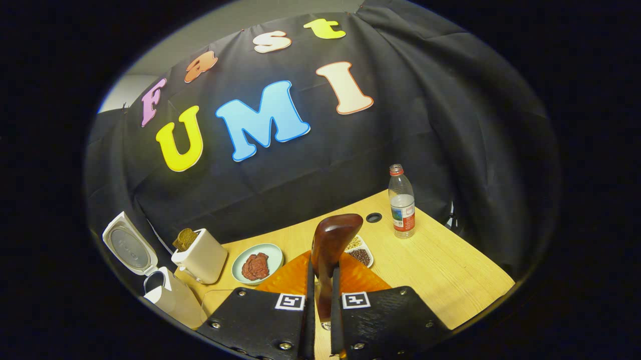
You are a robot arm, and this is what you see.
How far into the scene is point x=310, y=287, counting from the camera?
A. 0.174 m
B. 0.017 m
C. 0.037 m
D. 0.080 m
D

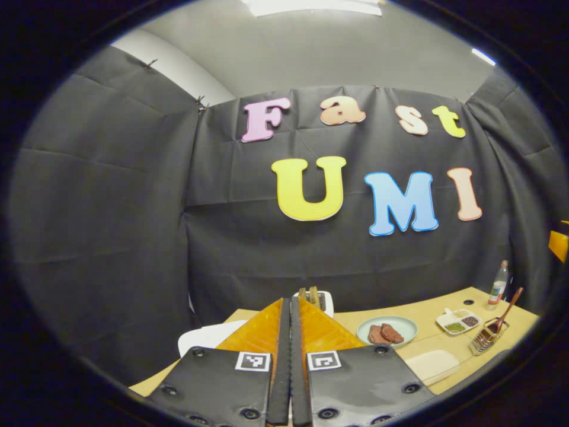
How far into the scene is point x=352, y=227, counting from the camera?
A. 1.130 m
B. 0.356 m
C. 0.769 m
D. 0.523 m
C

